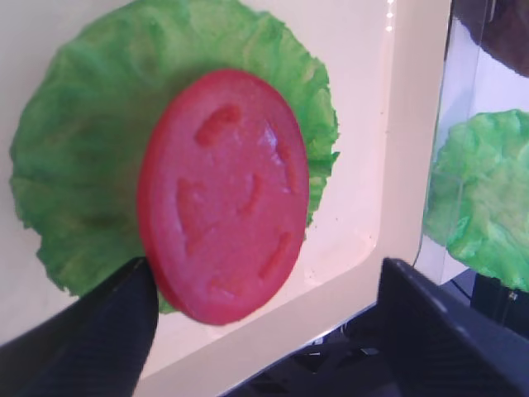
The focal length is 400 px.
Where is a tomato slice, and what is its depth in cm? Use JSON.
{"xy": [223, 189], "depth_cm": 11.8}
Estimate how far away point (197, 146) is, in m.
0.111
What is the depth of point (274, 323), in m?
0.224
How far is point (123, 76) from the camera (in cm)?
12.2
